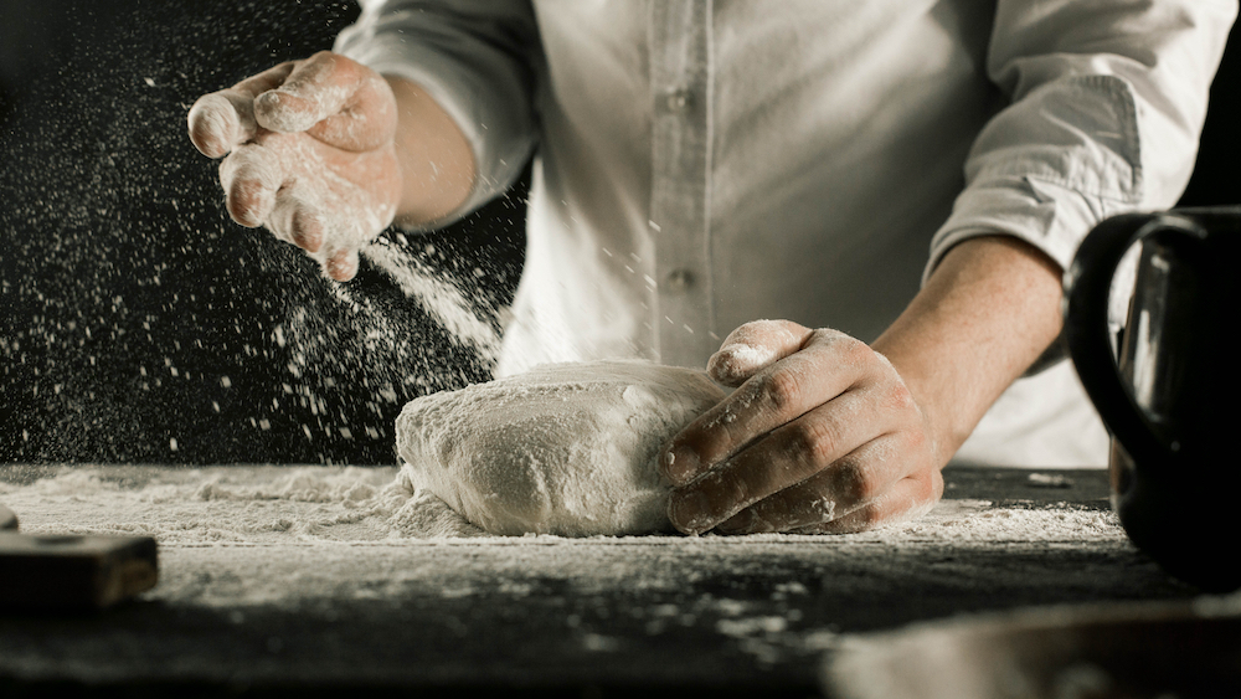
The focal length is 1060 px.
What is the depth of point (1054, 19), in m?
0.88
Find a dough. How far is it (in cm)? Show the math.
Pixel: (555, 446)
Endpoints: (406, 463), (724, 394)
Apparent size = √((724 − 406)² + (463 − 394)²) = 325 px
Real size ≈ 19.2 cm
Depth = focal length × real size / apparent size = 1060 × 19.2 / 325 = 62.6 cm
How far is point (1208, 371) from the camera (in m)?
0.41
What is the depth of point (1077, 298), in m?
0.40
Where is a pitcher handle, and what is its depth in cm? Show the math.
Pixel: (1096, 329)
Endpoints: (1113, 217), (1133, 456)
Apparent size = √((1133 − 1113)² + (456 − 217)²) = 240 px
Real size ≈ 9.1 cm
Depth = focal length × real size / apparent size = 1060 × 9.1 / 240 = 40.2 cm
